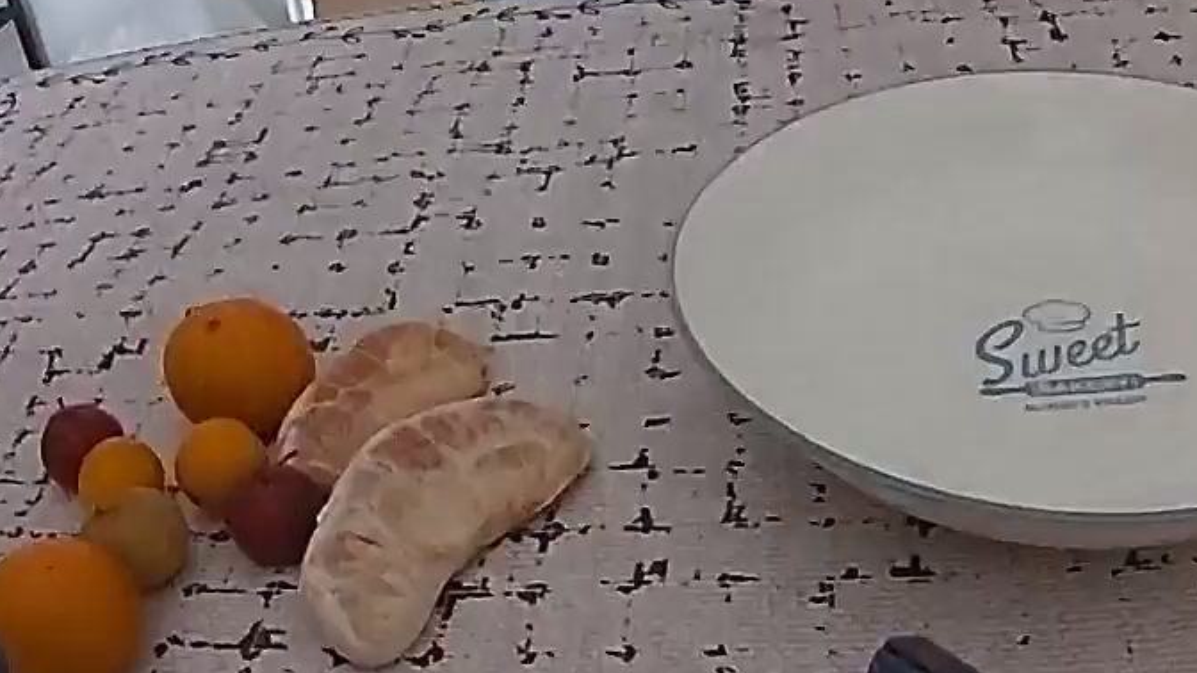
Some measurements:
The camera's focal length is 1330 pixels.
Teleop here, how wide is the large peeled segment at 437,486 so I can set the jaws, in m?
Approximately 0.039 meters.
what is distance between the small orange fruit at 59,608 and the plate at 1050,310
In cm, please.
Approximately 26.7 centimeters.
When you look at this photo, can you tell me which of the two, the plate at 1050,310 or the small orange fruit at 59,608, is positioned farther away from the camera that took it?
The plate.
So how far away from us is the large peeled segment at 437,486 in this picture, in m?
Approximately 0.318 meters.
